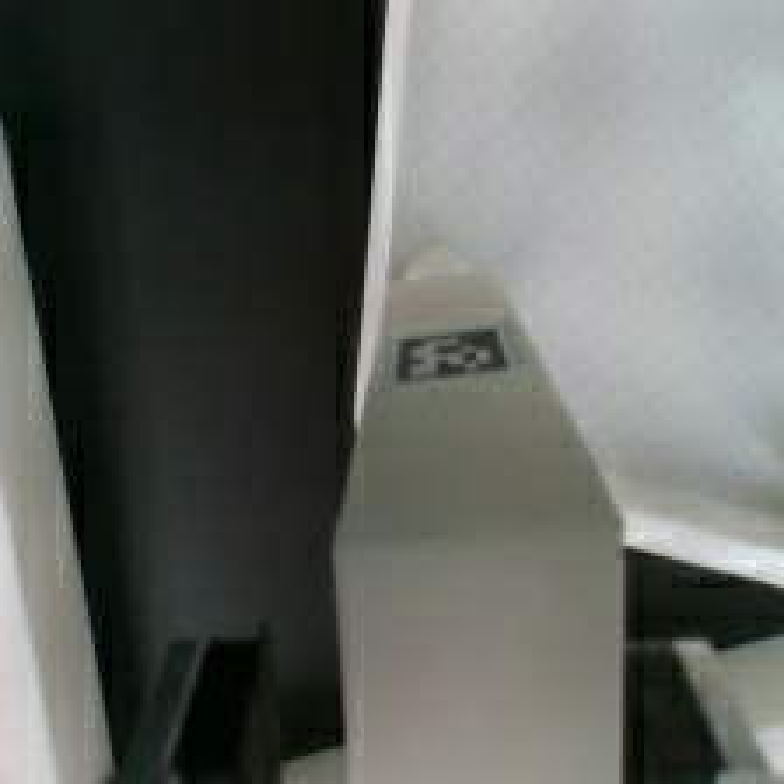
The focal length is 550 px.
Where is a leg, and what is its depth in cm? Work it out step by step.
Position in the image: (474, 561)
Endpoints: (344, 516), (617, 516)
Apparent span = 617 - 344 = 273 px
Real span ≈ 3.1 cm
Distance from the camera = focal length × real span / apparent span = 550 × 3.1 / 273 = 6.2 cm
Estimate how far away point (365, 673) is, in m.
0.062
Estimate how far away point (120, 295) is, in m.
0.195
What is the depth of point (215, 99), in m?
0.186
